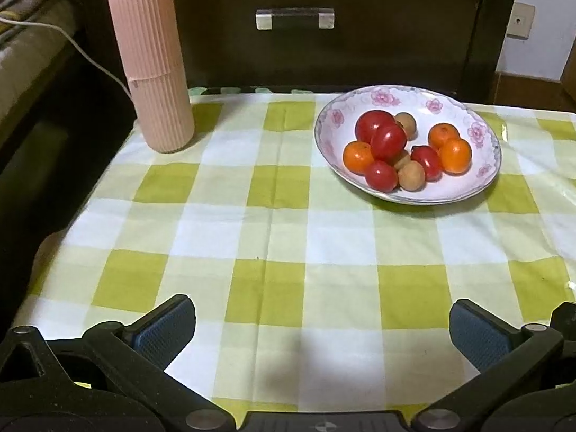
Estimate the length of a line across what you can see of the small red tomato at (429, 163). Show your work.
True span: about 3.7 cm
Edge pixels: (416, 145), (439, 177)
Span in the image = sqrt((439 - 416)^2 + (177 - 145)^2) = 39 px
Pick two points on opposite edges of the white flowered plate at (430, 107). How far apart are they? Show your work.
True span: about 18.2 cm
Edge pixels: (314, 132), (501, 158)
Span in the image = sqrt((501 - 314)^2 + (158 - 132)^2) = 189 px
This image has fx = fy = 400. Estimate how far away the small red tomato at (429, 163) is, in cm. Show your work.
Distance = focal length * true span / span in the image = 400 * 3.7 / 39 = 37.9 cm
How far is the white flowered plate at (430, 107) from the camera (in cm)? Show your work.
Distance = focal length * true span / span in the image = 400 * 18.2 / 189 = 38.5 cm
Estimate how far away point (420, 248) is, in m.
0.32
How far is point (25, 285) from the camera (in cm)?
28.2
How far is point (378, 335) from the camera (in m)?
0.27
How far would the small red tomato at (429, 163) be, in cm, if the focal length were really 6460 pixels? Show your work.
Distance = focal length * true span / span in the image = 6460 * 3.7 / 39 = 612.9 cm
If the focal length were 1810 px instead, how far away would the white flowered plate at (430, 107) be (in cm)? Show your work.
Distance = focal length * true span / span in the image = 1810 * 18.2 / 189 = 174.3 cm
